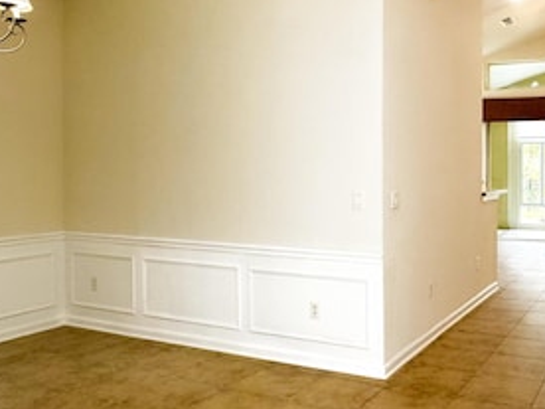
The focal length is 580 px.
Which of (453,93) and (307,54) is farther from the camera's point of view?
(453,93)

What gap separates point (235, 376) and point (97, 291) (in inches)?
77.7

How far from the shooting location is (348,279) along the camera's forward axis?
401 cm

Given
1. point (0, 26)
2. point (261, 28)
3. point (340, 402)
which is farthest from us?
point (0, 26)

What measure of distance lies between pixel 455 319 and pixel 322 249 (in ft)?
5.70

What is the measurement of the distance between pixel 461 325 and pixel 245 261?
2.01m

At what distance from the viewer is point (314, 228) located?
418 centimetres

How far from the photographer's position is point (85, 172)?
18.7ft

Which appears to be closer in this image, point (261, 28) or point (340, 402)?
point (340, 402)

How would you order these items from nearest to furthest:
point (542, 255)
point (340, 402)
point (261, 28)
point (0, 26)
point (340, 402), point (261, 28), point (0, 26), point (542, 255)

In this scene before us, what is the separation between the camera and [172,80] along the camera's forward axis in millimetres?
4941

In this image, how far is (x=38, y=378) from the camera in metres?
4.53

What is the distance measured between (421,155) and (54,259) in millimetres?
3520

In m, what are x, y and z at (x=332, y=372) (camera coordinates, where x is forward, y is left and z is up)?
(4.12, -0.45, -1.16)

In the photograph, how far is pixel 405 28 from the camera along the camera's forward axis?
13.2ft

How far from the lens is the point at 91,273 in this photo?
5.72 meters

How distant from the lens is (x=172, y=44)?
16.1 ft

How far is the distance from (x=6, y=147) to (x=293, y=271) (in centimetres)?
280

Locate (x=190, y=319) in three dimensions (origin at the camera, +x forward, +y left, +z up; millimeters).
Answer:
(4991, 604, -911)

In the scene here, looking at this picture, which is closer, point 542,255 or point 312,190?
point 312,190

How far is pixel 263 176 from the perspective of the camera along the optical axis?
14.5ft

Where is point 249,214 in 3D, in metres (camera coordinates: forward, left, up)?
(4.53, 0.13, -0.07)

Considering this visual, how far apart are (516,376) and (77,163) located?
13.8 feet
